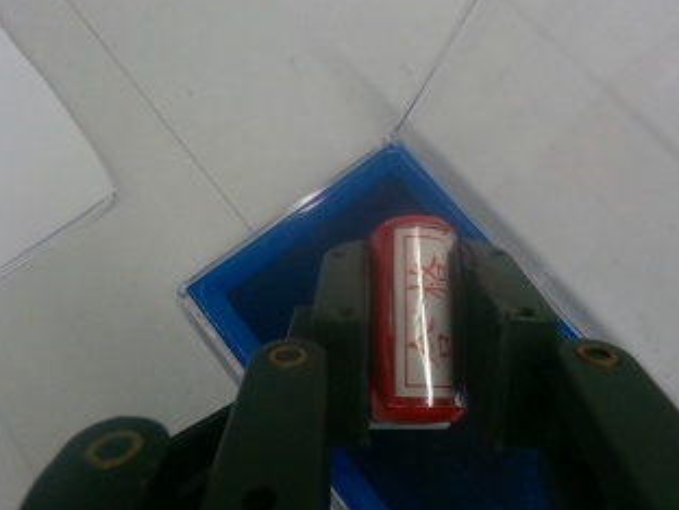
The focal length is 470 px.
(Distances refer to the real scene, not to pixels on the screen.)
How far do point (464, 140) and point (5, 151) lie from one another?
16.3 cm

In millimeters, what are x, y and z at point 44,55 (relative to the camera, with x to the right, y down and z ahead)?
(-111, -75, 185)

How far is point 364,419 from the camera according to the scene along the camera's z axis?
0.077 meters

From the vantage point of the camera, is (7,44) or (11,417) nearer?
(11,417)

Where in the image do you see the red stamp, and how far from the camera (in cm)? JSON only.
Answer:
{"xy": [412, 310], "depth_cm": 8.8}

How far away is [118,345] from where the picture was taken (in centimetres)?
15.2

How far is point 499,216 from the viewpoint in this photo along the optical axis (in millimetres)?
168

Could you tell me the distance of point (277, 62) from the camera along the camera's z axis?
0.187 m

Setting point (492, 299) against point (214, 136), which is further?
point (214, 136)

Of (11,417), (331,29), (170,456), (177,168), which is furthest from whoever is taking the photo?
(331,29)

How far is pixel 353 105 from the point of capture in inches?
7.14

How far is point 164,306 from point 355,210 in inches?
2.71

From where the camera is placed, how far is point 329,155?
174mm

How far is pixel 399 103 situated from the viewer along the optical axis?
0.598 feet

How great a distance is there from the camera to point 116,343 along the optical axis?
152 millimetres

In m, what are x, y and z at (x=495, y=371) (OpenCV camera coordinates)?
(0.025, 0.019, 0.074)

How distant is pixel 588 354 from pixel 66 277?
6.07 inches

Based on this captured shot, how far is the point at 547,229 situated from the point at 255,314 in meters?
0.107
